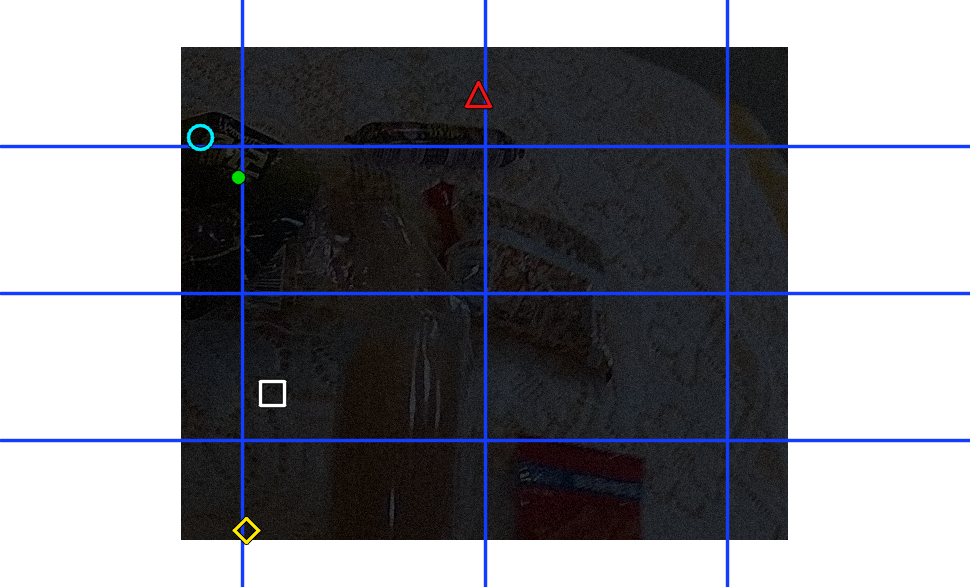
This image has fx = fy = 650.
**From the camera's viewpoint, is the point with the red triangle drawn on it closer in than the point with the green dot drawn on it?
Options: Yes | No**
No

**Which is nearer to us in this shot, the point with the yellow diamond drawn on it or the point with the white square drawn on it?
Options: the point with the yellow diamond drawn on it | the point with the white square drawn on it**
the point with the yellow diamond drawn on it

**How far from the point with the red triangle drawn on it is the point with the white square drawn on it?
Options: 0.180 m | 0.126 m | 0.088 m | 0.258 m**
0.258 m

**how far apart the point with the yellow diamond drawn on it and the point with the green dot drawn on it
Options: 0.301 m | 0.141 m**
0.141 m

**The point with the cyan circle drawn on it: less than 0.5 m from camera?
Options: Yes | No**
Yes

